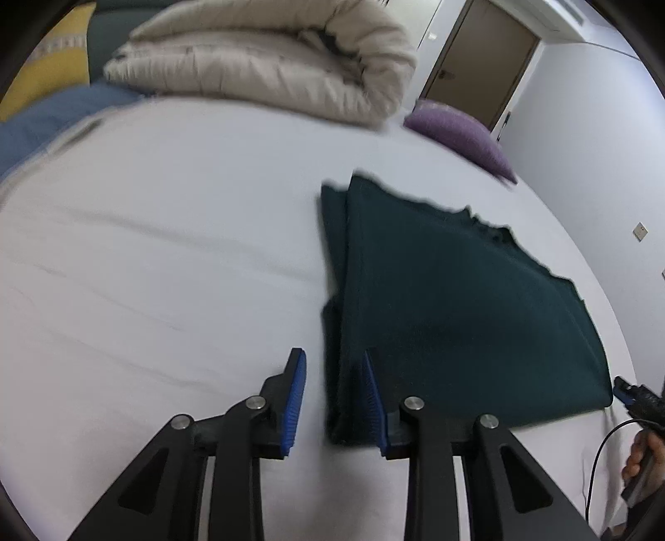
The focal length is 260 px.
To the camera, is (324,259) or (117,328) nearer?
(117,328)

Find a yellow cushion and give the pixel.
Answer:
(50, 75)

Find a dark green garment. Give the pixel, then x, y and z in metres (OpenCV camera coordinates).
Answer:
(457, 300), at (0.103, 0.010, 0.192)

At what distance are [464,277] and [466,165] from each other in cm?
60.4

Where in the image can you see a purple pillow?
(461, 133)

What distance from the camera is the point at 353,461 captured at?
0.115 metres

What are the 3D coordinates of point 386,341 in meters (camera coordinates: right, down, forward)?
(0.034, 0.033, 0.154)

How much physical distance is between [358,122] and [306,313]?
47.9 cm

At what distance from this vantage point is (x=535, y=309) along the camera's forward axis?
22.7cm

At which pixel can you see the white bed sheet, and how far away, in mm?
(166,250), 161 mm

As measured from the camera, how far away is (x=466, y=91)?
1803 millimetres

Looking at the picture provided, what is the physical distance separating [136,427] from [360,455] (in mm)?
124

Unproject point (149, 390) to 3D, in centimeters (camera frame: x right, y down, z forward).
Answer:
(-10.0, 5.6, 10.3)

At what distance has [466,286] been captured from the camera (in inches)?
8.05

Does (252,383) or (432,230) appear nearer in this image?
(252,383)

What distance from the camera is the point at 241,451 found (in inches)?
2.20

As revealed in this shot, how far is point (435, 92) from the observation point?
6.305 feet

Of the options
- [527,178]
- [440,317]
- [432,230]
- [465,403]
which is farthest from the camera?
[527,178]

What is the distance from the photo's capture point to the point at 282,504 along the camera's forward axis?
91mm

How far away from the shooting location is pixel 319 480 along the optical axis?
0.341ft

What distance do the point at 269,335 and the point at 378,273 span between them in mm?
88

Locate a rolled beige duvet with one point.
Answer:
(266, 58)
